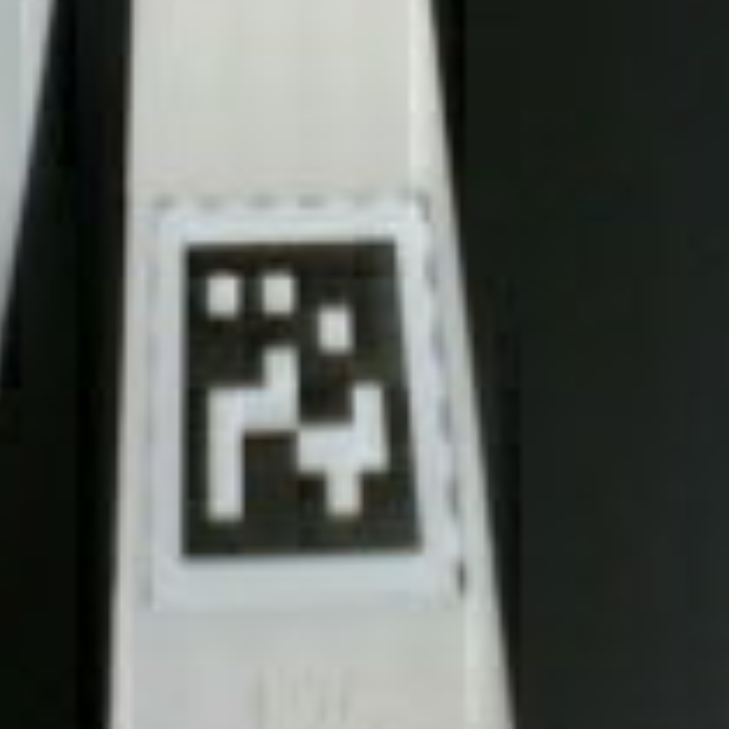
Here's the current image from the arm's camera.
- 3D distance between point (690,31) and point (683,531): 5.8 centimetres.
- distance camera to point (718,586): 14.9 centimetres.
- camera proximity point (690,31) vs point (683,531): Point (683,531).
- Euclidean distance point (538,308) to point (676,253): 2.3 centimetres.
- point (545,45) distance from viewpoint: 18.4 centimetres.
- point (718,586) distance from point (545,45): 6.0 centimetres.
